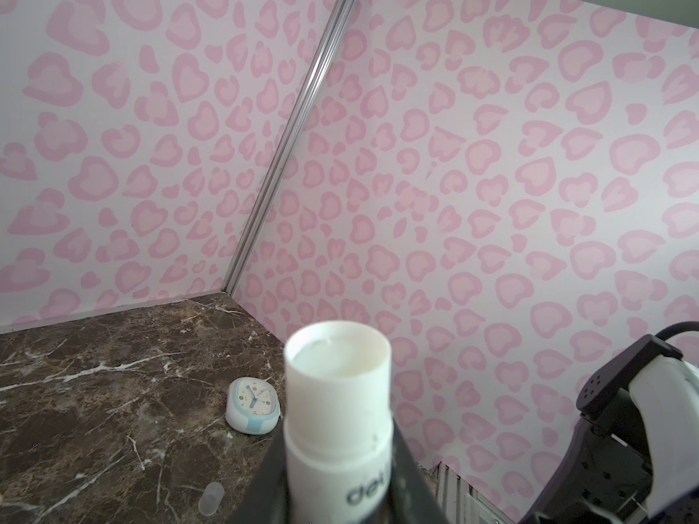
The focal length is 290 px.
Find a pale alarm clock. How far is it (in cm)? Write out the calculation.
Pixel: (252, 410)
Endpoints: (249, 433), (257, 378)
Size in pixels = sqrt((257 - 249)^2 + (433 - 378)^2) = 56 px
Real size ≈ 9.6 cm
Depth = focal length * real size / size in pixels = 290 * 9.6 / 56 = 49.7 cm
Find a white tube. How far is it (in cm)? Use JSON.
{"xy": [337, 424], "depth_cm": 5.6}
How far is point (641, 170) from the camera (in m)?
0.545
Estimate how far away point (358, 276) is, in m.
0.771
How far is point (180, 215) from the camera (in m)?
0.662
